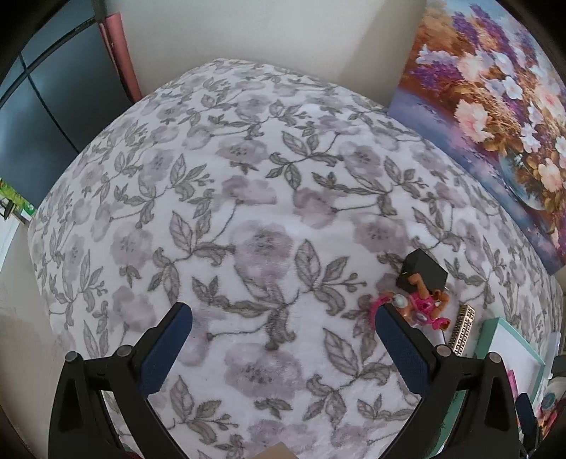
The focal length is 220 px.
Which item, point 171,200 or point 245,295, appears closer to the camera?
point 245,295

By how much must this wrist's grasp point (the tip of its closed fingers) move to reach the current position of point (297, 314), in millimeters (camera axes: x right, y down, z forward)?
(15, 34, 69)

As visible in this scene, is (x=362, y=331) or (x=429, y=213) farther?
(x=429, y=213)

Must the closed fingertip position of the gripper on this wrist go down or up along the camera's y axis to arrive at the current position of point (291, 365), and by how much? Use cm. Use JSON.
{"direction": "down", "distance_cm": 8.1}

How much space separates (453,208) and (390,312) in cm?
27.4

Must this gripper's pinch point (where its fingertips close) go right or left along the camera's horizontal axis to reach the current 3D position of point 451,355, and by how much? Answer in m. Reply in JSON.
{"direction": "right", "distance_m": 0.066}

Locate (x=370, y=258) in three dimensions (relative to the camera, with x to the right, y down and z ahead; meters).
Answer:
(0.096, 0.018, 0.222)

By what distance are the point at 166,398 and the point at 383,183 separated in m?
0.367

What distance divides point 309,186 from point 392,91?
0.331 meters

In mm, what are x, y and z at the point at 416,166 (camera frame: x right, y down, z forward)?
(211, -121, 279)

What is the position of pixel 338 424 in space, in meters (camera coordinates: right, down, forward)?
(0.056, 0.182, 0.155)

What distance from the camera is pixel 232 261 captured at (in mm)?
219

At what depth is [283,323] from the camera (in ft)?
0.643

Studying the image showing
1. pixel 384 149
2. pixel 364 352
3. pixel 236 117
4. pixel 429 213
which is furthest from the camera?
pixel 236 117

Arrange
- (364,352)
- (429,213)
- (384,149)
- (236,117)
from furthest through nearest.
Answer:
(236,117), (384,149), (429,213), (364,352)

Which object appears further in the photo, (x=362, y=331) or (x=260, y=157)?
(x=260, y=157)

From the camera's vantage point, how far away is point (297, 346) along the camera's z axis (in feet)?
0.618

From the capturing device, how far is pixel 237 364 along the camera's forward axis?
179mm

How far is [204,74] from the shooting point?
1.295 ft

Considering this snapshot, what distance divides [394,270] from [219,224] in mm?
202

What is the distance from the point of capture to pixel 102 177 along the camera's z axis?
10.58 inches

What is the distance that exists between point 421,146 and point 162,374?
439 mm

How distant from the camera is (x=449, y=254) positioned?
224 mm

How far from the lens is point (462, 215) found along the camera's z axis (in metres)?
0.248

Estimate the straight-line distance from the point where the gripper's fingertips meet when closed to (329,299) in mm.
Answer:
91

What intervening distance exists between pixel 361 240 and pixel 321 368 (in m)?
0.141

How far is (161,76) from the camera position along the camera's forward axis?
67.2cm
